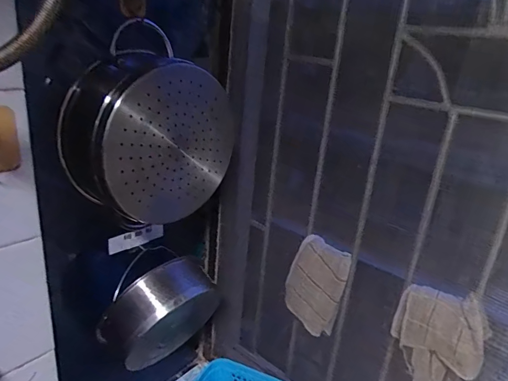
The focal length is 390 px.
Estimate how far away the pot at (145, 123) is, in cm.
57.8
